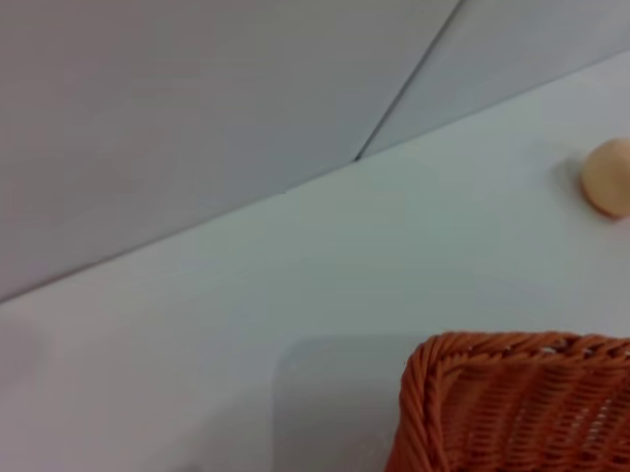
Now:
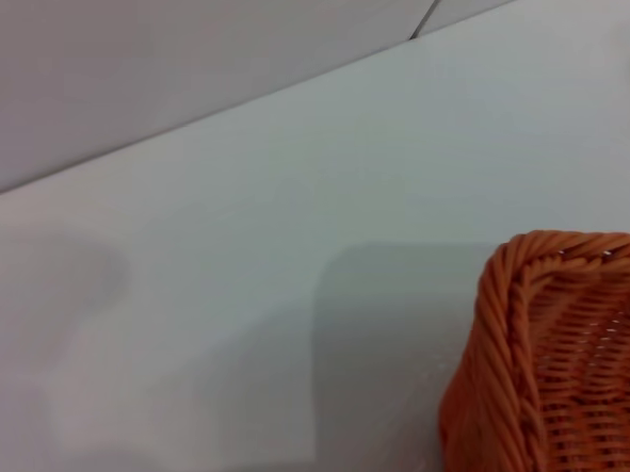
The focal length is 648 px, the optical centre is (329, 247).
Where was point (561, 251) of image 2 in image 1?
[470, 348]
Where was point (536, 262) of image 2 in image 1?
[447, 358]
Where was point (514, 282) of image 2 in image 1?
[429, 375]
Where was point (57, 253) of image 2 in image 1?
[53, 351]
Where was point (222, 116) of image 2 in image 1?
[196, 230]
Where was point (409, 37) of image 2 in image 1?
[354, 159]
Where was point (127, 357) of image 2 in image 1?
[111, 441]
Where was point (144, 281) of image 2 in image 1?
[127, 375]
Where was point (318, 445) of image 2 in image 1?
out of view
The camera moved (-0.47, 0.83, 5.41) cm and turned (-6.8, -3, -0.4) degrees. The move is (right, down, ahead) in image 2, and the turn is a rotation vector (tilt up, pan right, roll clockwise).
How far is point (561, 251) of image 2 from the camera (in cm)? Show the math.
In image 1: (470, 348)
Lens distortion: small
Corrected for the turn = (470, 348) rotated by (6.8, 3, 0.4) degrees = (504, 272)
Parallax in x = 504 - 561 = -57 px
Pixels from centre = 504 - 329 = 175 px
Depth = (focal length · move right - pixels from centre · move ahead) / parallax = (648 · (-0.47) - 175 · 5.41) / (-57) = (-304.56 - 946.75) / (-57) = -1251.31 / (-57) = 22.0 cm
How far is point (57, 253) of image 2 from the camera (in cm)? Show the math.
In image 1: (53, 351)
Lens distortion: small
Corrected for the turn = (53, 351) rotated by (6.8, 3, 0.4) degrees = (95, 270)
Parallax in x = 95 - 57 = 38 px
Pixels from centre = 95 - 329 = -234 px
Depth = (focal length · move right - pixels from centre · move ahead) / parallax = (648 · (-0.47) - (-234) · 5.41) / 38 = (-304.56 - (-1265.94)) / 38 = 961.38 / 38 = 25.3 cm
